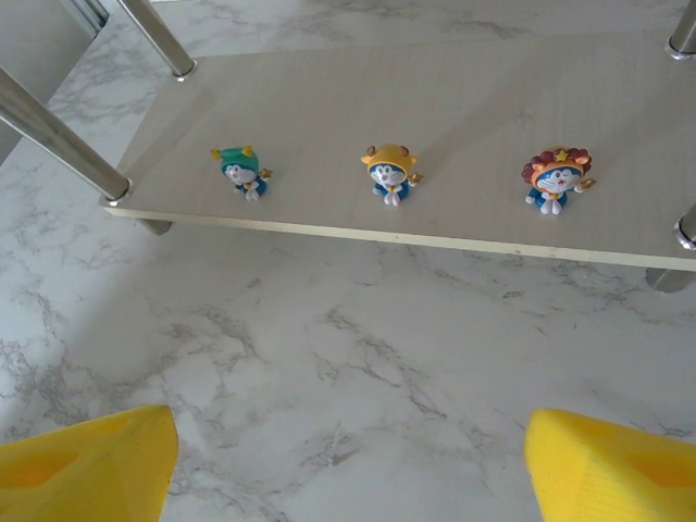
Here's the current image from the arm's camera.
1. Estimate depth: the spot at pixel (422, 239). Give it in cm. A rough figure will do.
30 cm
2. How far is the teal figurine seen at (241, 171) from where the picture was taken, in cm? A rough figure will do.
33 cm
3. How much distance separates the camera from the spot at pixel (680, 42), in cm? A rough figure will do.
31 cm
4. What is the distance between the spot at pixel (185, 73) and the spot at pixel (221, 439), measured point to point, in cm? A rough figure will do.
37 cm
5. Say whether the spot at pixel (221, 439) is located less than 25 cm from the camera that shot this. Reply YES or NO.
NO
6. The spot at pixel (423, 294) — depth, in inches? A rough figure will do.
14 in
